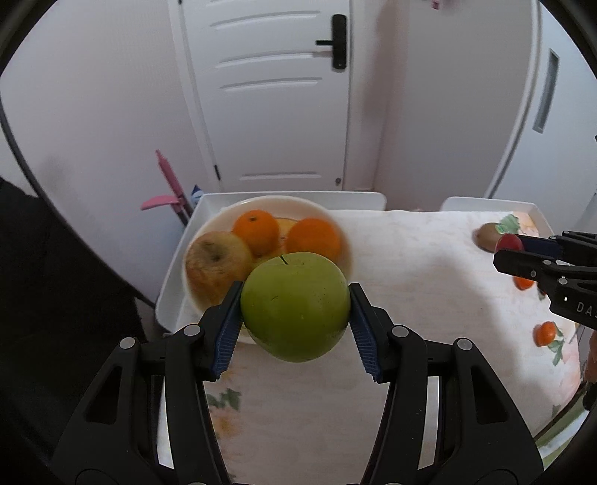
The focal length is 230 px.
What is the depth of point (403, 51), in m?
0.637
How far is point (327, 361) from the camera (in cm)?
19.9
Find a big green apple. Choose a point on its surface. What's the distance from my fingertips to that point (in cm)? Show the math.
Where the fingertips would meet: at (296, 288), depth ≈ 13.1 cm
Big green apple: at (294, 306), depth ≈ 8.5 cm
Forward = object depth - fingertip depth = 8.5 - 13.1 = -4.6 cm
Right of the fingertips ≈ -0.1 cm
Down from the fingertips ≈ -0.5 cm
Total distance = sqrt(forward^2 + right^2 + down^2) = sqrt((-4.6)^2 + (-0.1)^2 + (-0.5)^2) = 4.6 cm
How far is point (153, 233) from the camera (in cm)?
79.4
